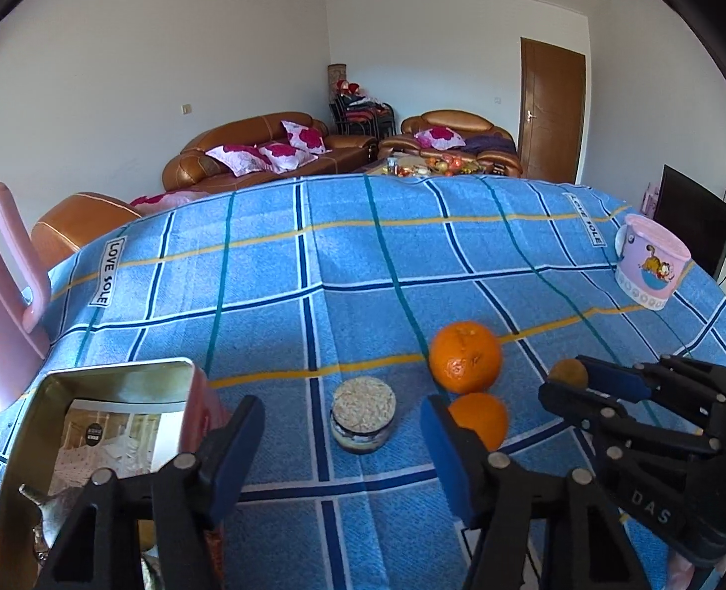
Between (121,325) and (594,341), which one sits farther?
(121,325)

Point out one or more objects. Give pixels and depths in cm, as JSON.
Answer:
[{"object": "pink tin", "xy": [101, 430], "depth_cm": 13.6}, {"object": "kiwi", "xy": [569, 374], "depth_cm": 13.7}, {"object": "small orange", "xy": [478, 418], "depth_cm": 13.2}]

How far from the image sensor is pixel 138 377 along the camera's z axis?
14.1cm

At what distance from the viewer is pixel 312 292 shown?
0.243 m

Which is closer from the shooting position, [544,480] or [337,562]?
[544,480]

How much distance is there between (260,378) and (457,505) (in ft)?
0.498

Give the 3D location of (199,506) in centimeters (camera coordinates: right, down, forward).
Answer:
(-4.0, 5.2, 5.4)

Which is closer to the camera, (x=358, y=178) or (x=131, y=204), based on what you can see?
(x=358, y=178)

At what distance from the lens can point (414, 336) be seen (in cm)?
21.3

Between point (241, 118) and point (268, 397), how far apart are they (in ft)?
10.275

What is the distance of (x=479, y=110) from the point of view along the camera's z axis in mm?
3175

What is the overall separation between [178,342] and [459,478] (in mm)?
226

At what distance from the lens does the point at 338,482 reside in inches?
5.12

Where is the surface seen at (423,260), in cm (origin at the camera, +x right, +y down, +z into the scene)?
(5.7, -3.3, 28.3)

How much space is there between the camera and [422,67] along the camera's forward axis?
3.093m

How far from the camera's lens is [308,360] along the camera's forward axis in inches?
7.80

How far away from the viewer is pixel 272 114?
259.4cm

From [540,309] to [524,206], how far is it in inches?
6.60
